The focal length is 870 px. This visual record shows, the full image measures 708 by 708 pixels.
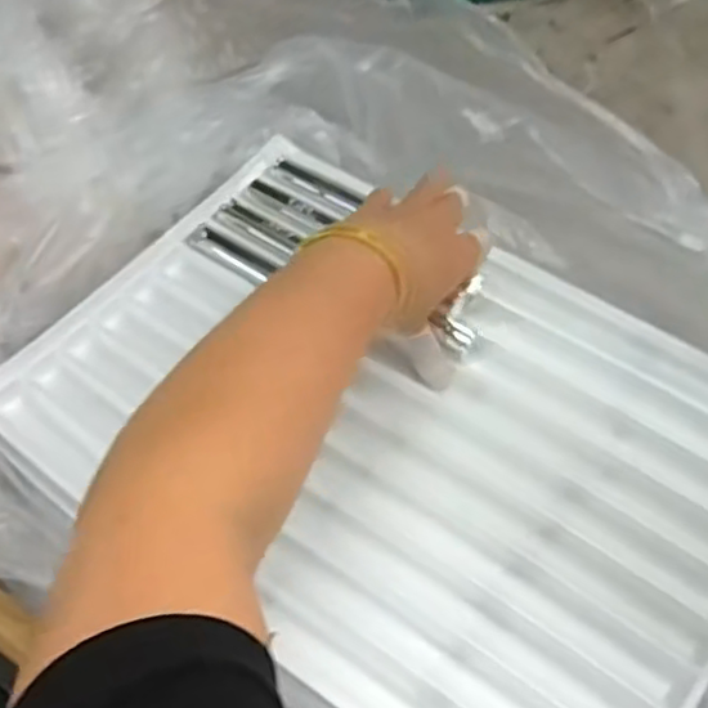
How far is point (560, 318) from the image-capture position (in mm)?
579

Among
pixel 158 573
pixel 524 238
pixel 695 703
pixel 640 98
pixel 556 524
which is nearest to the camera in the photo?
pixel 158 573

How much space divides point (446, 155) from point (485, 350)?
0.474 ft

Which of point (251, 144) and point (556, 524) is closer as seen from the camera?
point (556, 524)

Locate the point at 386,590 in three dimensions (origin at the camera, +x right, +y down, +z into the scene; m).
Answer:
(0.017, 0.127, 0.455)

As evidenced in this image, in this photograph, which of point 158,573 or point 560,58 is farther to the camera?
point 560,58

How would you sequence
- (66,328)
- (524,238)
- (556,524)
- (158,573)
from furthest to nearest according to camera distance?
1. (524,238)
2. (66,328)
3. (556,524)
4. (158,573)

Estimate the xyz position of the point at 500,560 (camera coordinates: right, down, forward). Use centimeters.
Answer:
(7.9, 11.3, 46.9)

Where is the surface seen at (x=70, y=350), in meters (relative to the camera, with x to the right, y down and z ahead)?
(-0.179, -0.002, 0.535)

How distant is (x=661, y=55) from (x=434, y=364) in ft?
1.525

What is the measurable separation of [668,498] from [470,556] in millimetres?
122

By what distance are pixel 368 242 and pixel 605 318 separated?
208 millimetres

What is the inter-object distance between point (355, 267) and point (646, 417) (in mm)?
223

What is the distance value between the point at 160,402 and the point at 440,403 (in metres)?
0.242

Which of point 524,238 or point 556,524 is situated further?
point 524,238

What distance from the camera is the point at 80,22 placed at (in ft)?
2.093

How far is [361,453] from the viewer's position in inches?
19.83

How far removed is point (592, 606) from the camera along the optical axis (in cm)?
45.8

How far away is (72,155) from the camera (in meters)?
0.627

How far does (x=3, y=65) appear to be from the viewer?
0.608m

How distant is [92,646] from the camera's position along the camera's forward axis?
0.707 feet

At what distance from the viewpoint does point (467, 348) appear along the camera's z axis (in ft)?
1.808

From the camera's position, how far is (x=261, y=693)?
0.236 metres
